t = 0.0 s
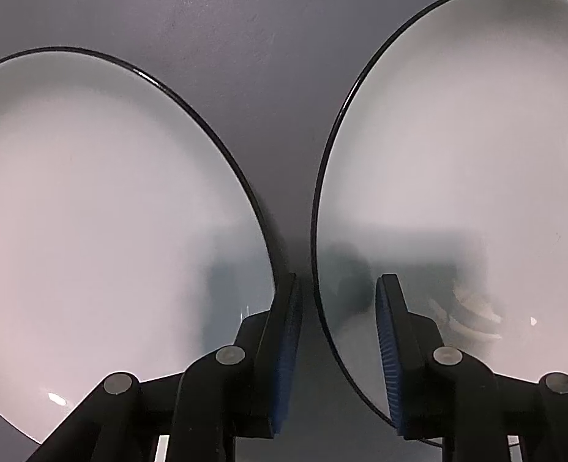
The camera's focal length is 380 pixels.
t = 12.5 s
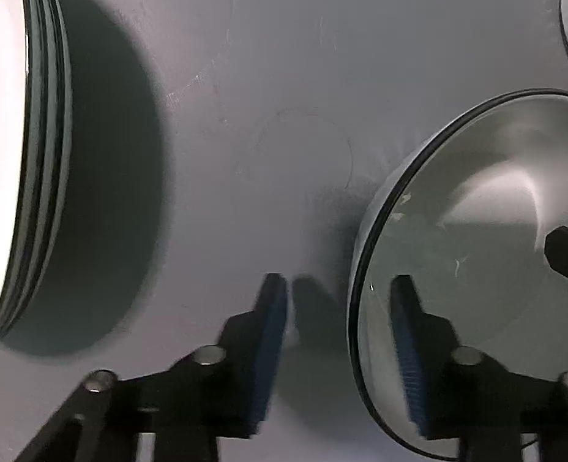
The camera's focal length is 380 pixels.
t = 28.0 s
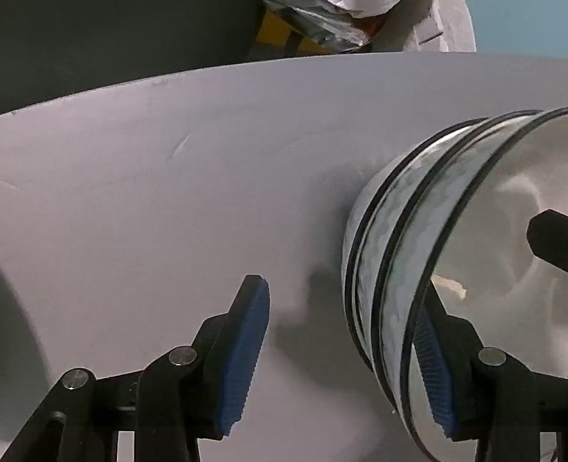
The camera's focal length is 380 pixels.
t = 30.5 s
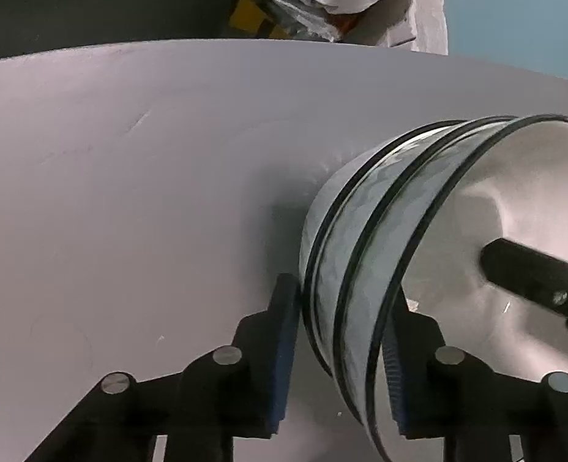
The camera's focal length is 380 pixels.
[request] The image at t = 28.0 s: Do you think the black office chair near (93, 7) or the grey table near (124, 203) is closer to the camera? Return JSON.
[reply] {"value": "grey table"}
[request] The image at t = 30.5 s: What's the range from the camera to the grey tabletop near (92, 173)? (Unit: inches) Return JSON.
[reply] {"value_in": 5.5}
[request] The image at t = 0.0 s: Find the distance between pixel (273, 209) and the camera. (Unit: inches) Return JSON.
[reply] {"value_in": 6.3}
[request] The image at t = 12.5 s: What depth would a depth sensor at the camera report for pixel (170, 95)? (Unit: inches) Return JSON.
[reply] {"value_in": 5.6}
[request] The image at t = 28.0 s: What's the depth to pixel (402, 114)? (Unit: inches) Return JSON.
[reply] {"value_in": 6.3}
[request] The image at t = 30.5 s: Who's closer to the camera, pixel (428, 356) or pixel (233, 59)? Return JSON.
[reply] {"value": "pixel (428, 356)"}
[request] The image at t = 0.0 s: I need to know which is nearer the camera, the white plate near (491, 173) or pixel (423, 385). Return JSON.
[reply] {"value": "pixel (423, 385)"}
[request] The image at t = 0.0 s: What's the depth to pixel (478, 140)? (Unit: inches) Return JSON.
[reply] {"value_in": 5.2}
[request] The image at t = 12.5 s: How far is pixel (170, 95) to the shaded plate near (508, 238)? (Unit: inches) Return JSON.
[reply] {"value_in": 6.1}
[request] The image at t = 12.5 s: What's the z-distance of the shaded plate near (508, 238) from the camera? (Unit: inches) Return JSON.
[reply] {"value_in": 5.6}
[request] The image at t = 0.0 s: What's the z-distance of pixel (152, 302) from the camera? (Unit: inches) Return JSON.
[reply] {"value_in": 6.3}
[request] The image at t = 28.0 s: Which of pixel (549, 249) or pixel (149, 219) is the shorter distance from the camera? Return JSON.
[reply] {"value": "pixel (549, 249)"}
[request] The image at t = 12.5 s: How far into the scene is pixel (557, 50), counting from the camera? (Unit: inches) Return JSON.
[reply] {"value_in": 5.3}
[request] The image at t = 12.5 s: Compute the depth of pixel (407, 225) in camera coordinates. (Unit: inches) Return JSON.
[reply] {"value_in": 5.5}
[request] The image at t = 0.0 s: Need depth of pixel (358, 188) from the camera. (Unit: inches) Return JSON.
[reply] {"value_in": 5.1}
